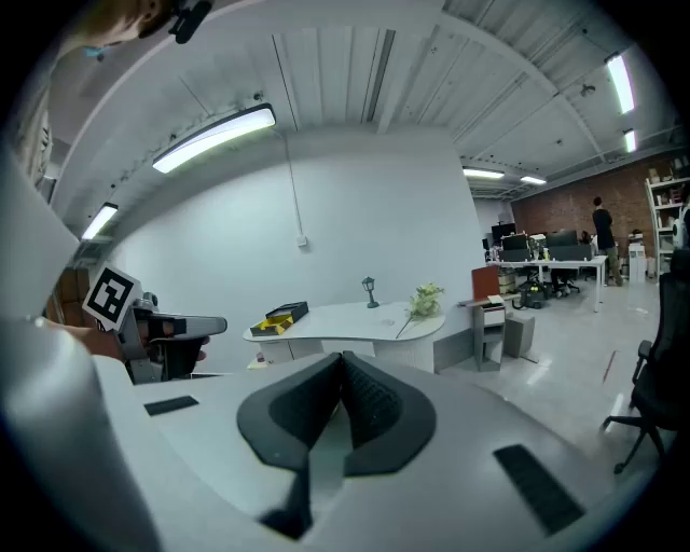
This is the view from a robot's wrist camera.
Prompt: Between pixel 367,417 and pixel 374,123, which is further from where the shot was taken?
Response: pixel 374,123

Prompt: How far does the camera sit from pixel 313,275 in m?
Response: 1.48

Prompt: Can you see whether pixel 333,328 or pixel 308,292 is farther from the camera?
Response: pixel 308,292

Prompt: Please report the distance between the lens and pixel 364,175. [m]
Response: 1.49

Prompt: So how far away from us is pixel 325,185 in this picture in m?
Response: 1.47

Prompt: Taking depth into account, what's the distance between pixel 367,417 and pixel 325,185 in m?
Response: 1.69

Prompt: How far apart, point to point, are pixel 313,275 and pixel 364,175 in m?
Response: 1.12

